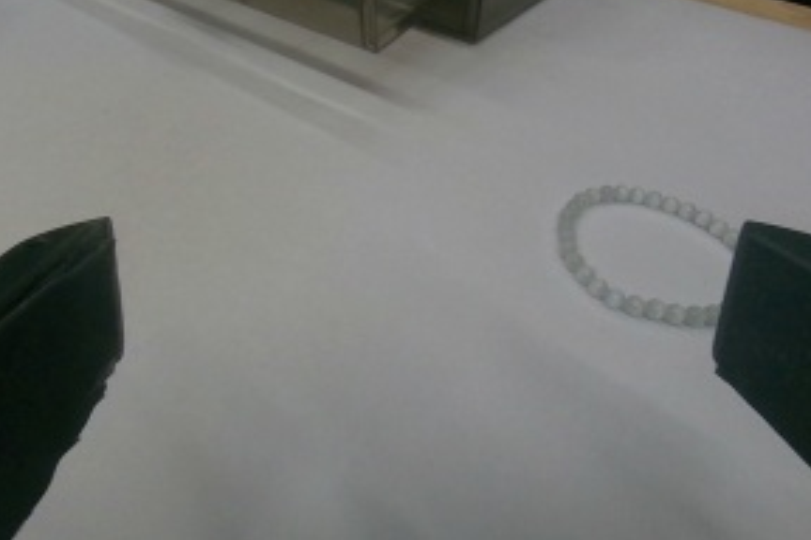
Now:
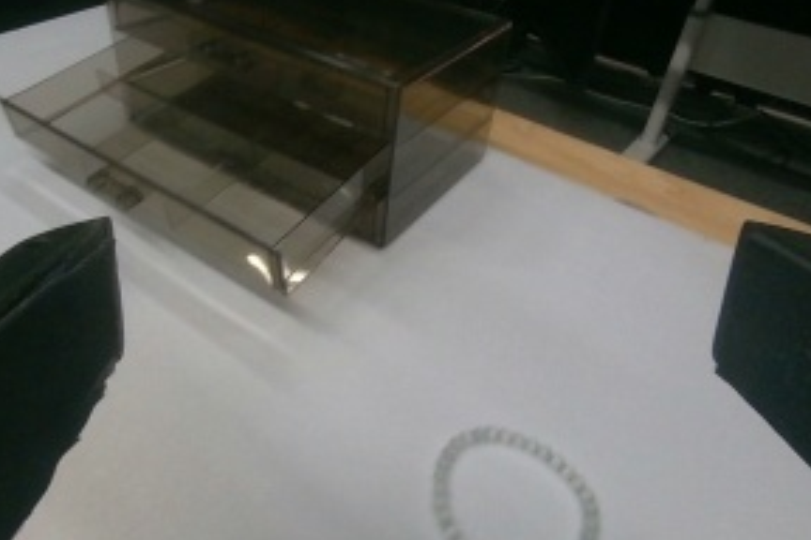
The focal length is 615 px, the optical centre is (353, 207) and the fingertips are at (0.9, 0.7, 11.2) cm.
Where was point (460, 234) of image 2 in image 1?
[562, 36]
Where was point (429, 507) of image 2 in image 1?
[555, 254]
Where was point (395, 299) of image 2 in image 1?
[493, 85]
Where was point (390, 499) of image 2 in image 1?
[506, 249]
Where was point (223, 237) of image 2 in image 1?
[302, 0]
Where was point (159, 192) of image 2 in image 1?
out of view
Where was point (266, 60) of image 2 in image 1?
out of view
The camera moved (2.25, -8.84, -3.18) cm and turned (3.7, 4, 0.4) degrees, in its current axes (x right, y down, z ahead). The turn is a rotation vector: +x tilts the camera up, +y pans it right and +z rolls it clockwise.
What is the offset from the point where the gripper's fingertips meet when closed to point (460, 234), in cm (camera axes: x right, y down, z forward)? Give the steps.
In image 1: (562, 36)
Lens distortion: small
With the camera's turn undone = (562, 36) rotated by (-3.7, -4, -0.4) degrees = (511, 80)
Shift in y = 80 - 234 = -154 px
Pixels from centre = 80 - 207 = -127 px
Depth = (focal length * move down - pixels from centre * move ahead) / shift = (615 * (-8.84) - (-127) * (-3.18)) / (-154) = (-5436.6 - 403.86) / (-154) = -5840.46 / (-154) = 37.9 cm
Right of the camera = (x - centre x) * depth / focal length = (460 - 353) * 37.9 / 615 = 6.6 cm
Down from the camera = (y - centre y) * depth / focal length = (234 - 207) * 37.9 / 615 = 1.7 cm
Offset = (right, down, depth) - fingertips = (6.6, 1.7, 37.9) - (0.9, 0.7, 11.2) = (5.7, 1.0, 26.7) cm
If I closed now, would that point be between the fingertips? no
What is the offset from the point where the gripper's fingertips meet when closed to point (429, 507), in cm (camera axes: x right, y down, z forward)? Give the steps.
In image 1: (555, 254)
Lens distortion: small
With the camera's turn undone = (555, 254) rotated by (-3.7, -4, -0.4) degrees = (510, 292)
Shift in y = 292 - 507 = -215 px
Pixels from centre = 292 - 207 = 85 px
Depth = (focal length * move down - pixels from centre * move ahead) / shift = (615 * (-8.84) - 85 * (-3.18)) / (-215) = (-5436.6 - (-270.3)) / (-215) = -5166.3 / (-215) = 24.0 cm
Right of the camera = (x - centre x) * depth / focal length = (429 - 353) * 24.0 / 615 = 3.0 cm
Down from the camera = (y - centre y) * depth / focal length = (507 - 207) * 24.0 / 615 = 11.7 cm
Offset = (right, down, depth) - fingertips = (3.0, 11.7, 24.0) - (0.9, 0.7, 11.2) = (2.1, 11.0, 12.8) cm
If I closed now, would that point be between the fingertips? no
